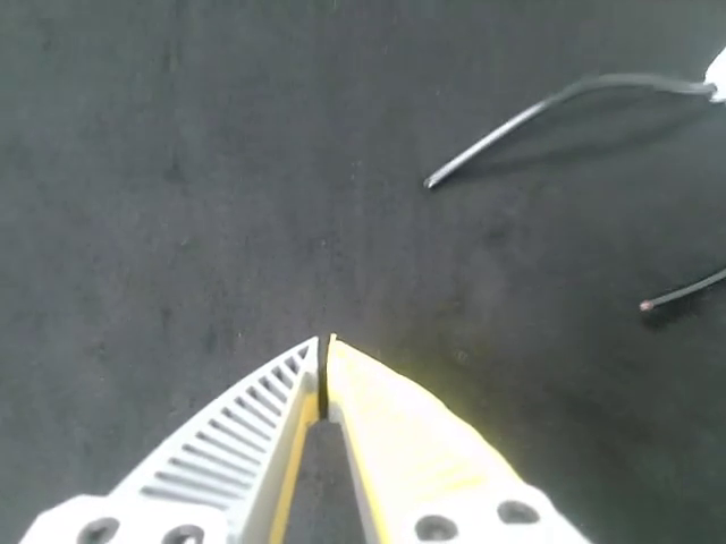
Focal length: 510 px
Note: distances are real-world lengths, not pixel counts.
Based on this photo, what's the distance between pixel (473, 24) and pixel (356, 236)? Around 0.116 metres.
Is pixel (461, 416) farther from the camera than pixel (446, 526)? Yes.
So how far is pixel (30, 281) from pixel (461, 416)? Around 0.156 metres.
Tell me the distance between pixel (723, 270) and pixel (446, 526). Around 0.167 metres.
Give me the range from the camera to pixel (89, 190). Around 0.197 metres.
